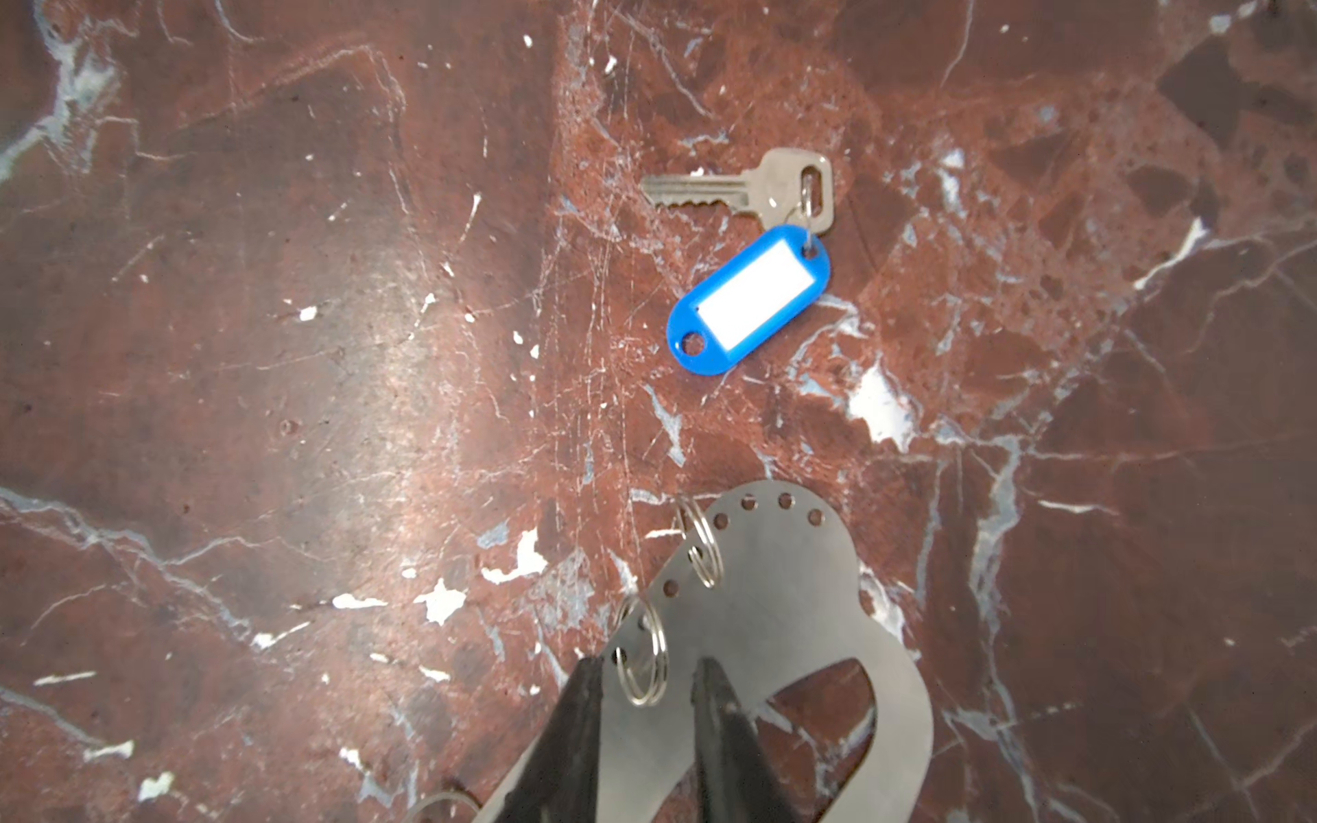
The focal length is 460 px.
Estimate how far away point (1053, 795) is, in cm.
11.3
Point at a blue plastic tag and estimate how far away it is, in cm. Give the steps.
Pixel: (770, 281)
Opposite edges: (675, 356), (820, 244)
Span in the image = √((820 - 675)² + (356 - 244)²) = 183 px
Real span ≈ 4.9 cm
Depth = focal length · real span / span in the image = 460 · 4.9 / 183 = 12.3 cm
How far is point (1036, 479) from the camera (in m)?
0.121
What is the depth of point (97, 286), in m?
0.131
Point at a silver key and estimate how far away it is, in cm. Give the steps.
Pixel: (775, 190)
Opposite edges: (644, 178), (833, 193)
Span in the image = √((833 - 644)² + (193 - 178)²) = 190 px
Real span ≈ 5.3 cm
Depth = focal length · real span / span in the image = 460 · 5.3 / 190 = 12.8 cm
